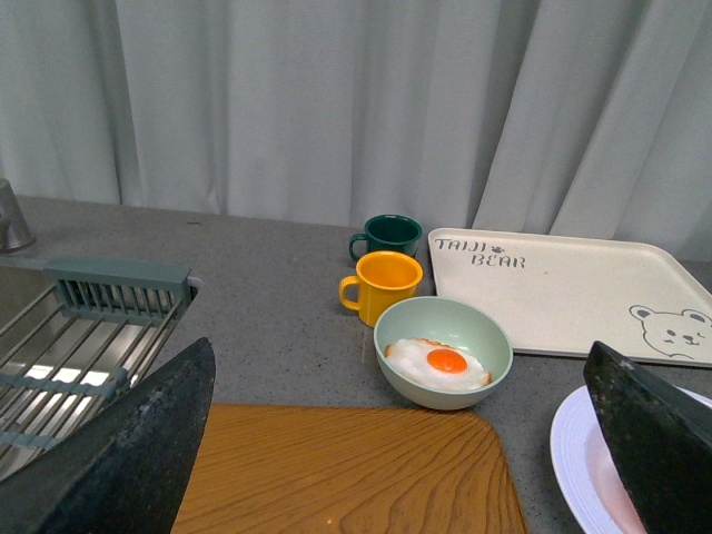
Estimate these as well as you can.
bigger irl out of the yellow mug at (389, 275) and the bowl at (448, 322): the bowl
To place the green mug at (404, 234) at the tray at (560, 294), the robot would have to move it horizontally to the right in the image.
Carrying the yellow mug at (389, 275) to the tray at (560, 294) means a horizontal move to the right in the frame.
direction to move the tray at (560, 294) to reach the bowl at (448, 322), left or right: left
